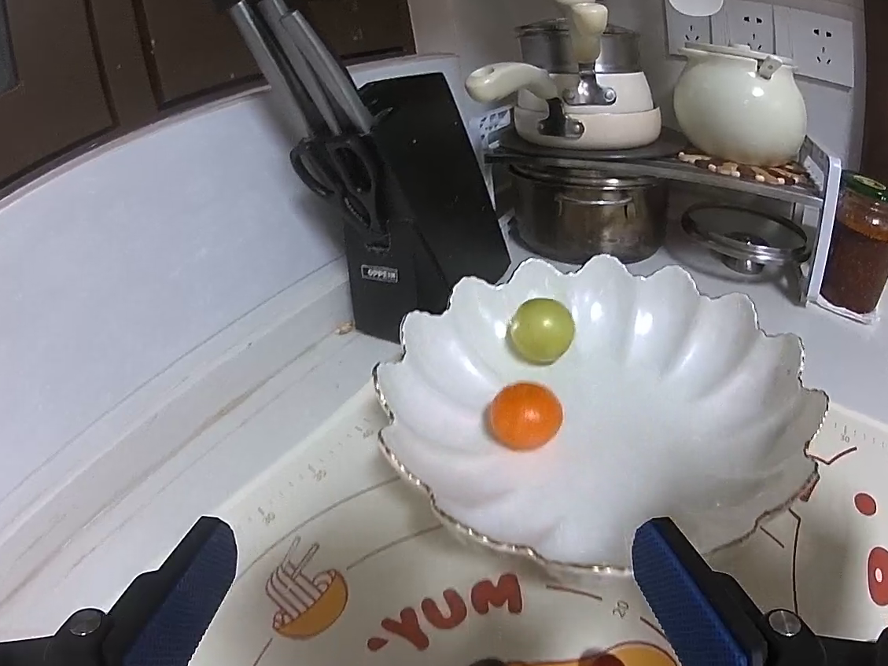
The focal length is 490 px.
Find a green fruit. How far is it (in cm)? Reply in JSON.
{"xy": [543, 331], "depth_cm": 36.2}
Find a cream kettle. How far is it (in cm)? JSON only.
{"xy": [739, 101], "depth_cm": 35.4}
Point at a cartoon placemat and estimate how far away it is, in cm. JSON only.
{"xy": [440, 605], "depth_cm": 24.7}
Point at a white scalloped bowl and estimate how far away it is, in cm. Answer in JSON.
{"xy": [700, 392], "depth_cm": 32.4}
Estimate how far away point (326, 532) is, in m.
0.296
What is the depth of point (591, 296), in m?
0.383
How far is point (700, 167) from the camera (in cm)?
40.5
